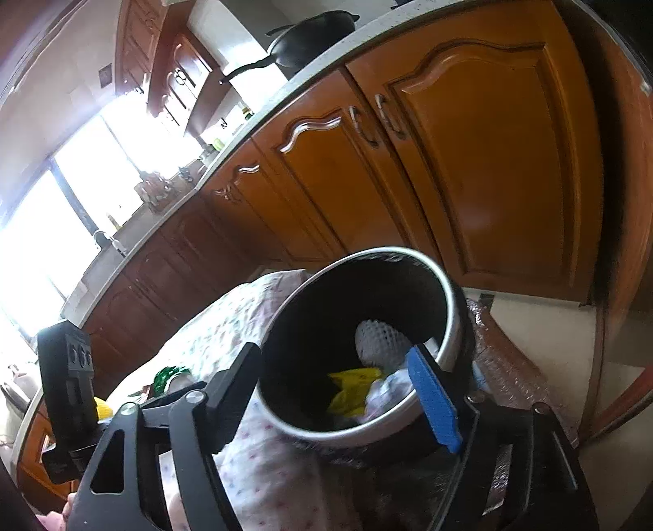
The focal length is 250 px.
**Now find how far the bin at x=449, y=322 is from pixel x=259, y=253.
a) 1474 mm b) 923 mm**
a) 1474 mm

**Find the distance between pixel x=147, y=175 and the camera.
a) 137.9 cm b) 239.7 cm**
a) 137.9 cm

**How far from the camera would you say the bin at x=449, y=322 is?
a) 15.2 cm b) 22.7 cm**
a) 15.2 cm

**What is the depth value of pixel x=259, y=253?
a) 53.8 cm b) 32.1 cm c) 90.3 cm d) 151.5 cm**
d) 151.5 cm

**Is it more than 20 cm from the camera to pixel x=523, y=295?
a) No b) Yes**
b) Yes

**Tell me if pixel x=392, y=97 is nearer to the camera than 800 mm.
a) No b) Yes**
b) Yes

